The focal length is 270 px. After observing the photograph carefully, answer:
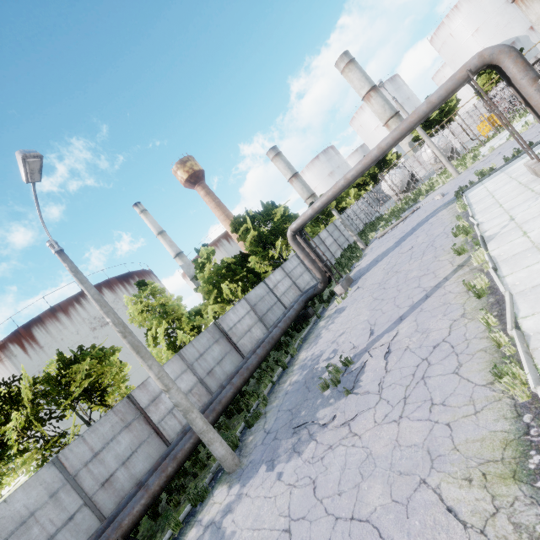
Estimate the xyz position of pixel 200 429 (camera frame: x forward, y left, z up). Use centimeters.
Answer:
(811, 209, -478)

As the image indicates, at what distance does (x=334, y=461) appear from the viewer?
569 cm

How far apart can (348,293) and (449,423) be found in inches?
454

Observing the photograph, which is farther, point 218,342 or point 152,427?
point 218,342

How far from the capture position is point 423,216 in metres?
19.4

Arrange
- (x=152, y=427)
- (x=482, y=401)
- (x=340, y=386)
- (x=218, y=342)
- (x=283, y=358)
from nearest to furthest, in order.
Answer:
1. (x=482, y=401)
2. (x=340, y=386)
3. (x=152, y=427)
4. (x=283, y=358)
5. (x=218, y=342)

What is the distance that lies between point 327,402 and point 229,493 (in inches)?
142

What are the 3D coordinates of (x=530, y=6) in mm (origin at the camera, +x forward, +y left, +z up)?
(62688, -60435, 61218)

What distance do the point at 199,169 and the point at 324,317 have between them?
69.7 metres

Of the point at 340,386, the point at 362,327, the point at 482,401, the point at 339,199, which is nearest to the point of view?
the point at 482,401

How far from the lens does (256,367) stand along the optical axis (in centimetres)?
1276

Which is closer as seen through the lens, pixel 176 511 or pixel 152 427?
pixel 176 511

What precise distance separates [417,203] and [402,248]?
12687 mm

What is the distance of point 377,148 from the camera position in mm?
12711

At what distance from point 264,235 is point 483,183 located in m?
15.7

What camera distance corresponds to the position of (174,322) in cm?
1711

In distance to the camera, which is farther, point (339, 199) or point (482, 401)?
point (339, 199)

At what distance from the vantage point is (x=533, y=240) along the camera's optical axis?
7.46 m

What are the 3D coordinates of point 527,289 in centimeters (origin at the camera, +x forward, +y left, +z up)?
(603, -575, -44)

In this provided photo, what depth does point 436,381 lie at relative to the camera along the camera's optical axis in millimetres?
5609

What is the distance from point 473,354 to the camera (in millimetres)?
5531

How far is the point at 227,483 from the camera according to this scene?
25.7 feet

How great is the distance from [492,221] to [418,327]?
20.0ft
